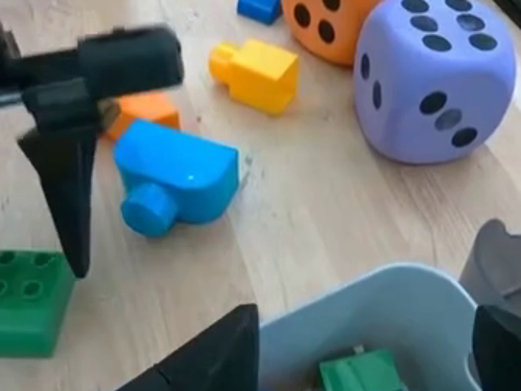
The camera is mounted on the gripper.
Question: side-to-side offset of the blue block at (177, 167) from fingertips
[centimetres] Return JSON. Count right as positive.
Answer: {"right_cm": -8.7}

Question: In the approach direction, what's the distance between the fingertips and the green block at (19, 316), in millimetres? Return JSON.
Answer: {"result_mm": 99}

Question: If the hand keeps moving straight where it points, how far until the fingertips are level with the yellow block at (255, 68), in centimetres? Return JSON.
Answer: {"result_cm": 24.1}

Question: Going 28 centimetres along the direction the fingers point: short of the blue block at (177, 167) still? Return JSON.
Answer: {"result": false}

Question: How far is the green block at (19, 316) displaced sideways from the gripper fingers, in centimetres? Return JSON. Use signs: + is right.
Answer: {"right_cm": -14.6}

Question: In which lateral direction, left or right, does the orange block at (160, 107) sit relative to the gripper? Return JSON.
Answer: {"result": "left"}

